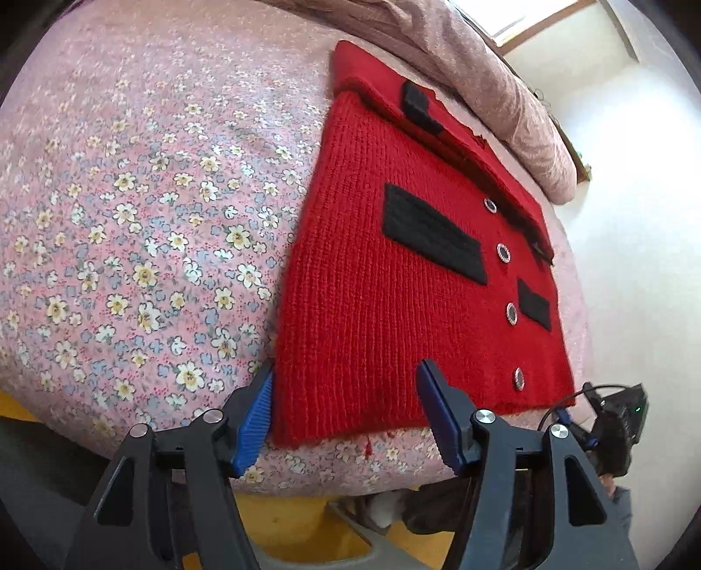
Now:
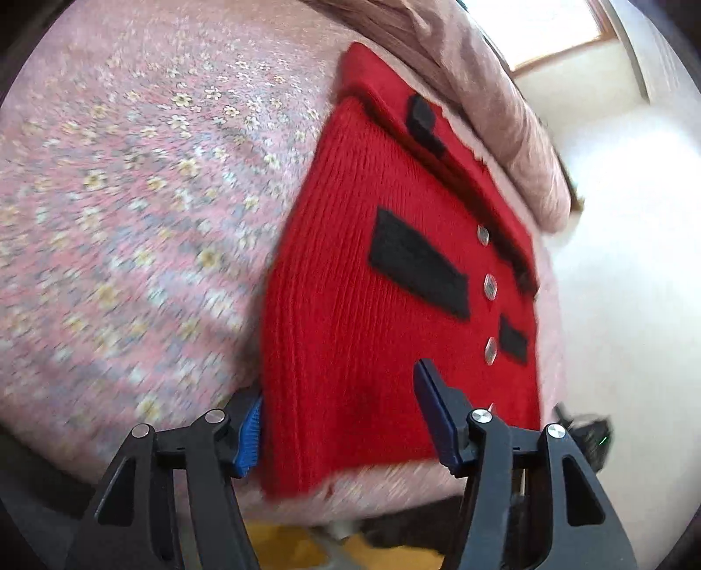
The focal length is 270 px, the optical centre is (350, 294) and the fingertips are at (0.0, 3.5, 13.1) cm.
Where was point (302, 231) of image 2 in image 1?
[316, 212]
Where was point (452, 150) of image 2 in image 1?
[450, 129]
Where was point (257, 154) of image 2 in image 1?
[270, 148]
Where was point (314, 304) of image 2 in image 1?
[333, 275]
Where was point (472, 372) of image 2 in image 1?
[495, 335]
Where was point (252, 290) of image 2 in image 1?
[279, 263]
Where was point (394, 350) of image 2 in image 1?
[416, 313]
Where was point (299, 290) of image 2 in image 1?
[316, 265]
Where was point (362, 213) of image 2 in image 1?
[371, 191]
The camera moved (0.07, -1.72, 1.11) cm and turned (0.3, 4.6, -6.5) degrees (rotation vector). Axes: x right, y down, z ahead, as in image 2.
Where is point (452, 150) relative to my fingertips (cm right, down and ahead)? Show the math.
Same point in image 1: (450, 129)
Lens distortion: too large to triangulate
Estimated depth ≈ 26.2 cm
Right of the camera ≈ 11.7 cm
Down from the camera ≈ -16.5 cm
Offset = (right, down, depth) - fingertips = (11.7, -16.5, 26.2) - (0.0, 3.5, 13.1) = (11.7, -20.0, 13.1) cm
Between the fingers? no
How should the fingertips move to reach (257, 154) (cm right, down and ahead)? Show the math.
Same point in image 1: (270, 148)
Lens distortion: too large to triangulate
Estimated depth ≈ 13.0 cm
Right of the camera ≈ -5.2 cm
Down from the camera ≈ -7.9 cm
Offset = (right, down, depth) - fingertips = (-5.2, -7.9, 13.0) - (0.0, 3.5, 13.1) = (-5.2, -11.4, -0.1) cm
Between the fingers? no
